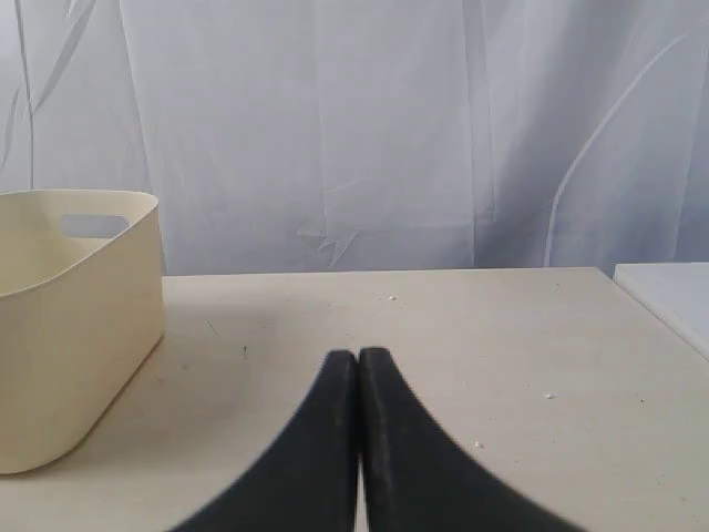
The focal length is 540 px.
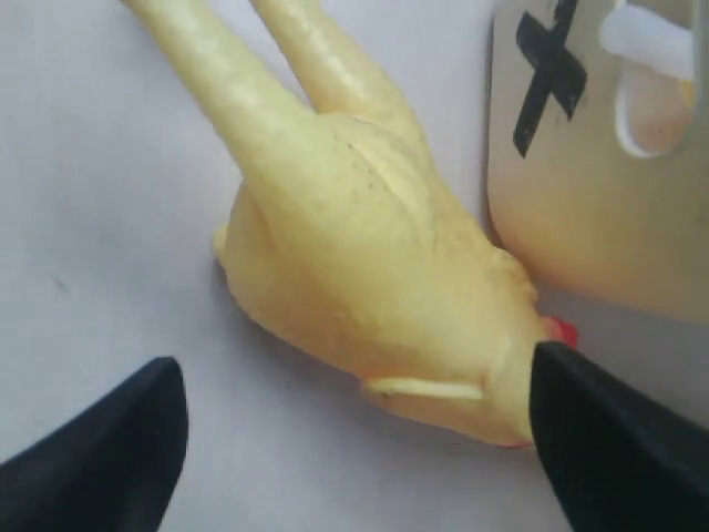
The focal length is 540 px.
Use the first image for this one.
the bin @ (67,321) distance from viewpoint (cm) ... 37
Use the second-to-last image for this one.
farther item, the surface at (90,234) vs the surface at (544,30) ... surface at (544,30)
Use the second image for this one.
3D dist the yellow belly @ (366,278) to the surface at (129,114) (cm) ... 13
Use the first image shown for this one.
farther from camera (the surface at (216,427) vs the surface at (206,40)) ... surface at (206,40)
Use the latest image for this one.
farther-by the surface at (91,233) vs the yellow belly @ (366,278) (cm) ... 7
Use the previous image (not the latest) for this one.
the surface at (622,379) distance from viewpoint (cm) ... 51
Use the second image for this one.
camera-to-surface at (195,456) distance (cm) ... 21
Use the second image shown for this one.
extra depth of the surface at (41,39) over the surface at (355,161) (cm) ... 7
